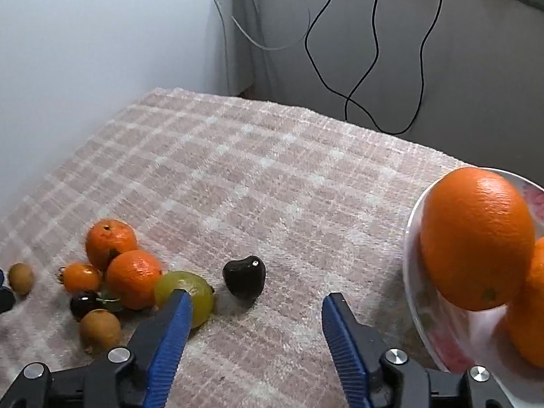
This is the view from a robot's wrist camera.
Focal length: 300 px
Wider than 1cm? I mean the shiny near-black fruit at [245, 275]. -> yes
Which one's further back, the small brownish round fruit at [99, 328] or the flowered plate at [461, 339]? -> Farther: the small brownish round fruit
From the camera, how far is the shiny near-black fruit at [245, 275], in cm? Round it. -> I'd estimate 17cm.
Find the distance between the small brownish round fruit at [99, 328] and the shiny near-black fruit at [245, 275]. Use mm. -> Best guess: 93mm.
